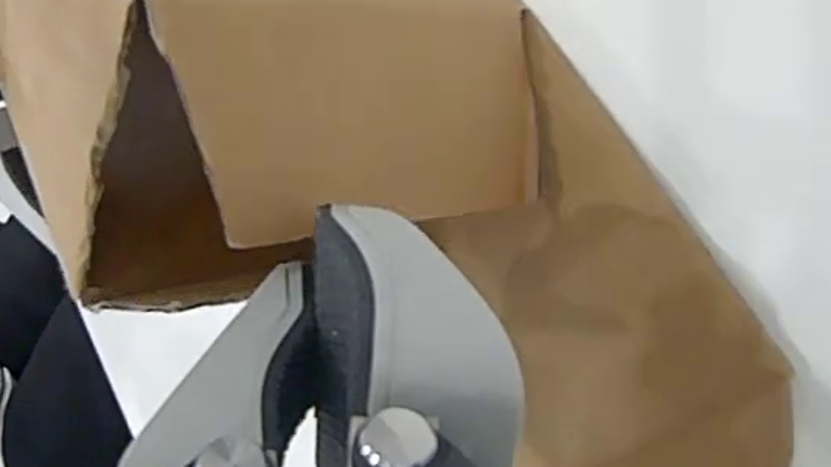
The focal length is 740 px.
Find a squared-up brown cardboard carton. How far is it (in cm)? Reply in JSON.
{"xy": [235, 14], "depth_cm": 11.6}
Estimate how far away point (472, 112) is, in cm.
13.9
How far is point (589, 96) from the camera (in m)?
0.13
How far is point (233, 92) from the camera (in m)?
0.12
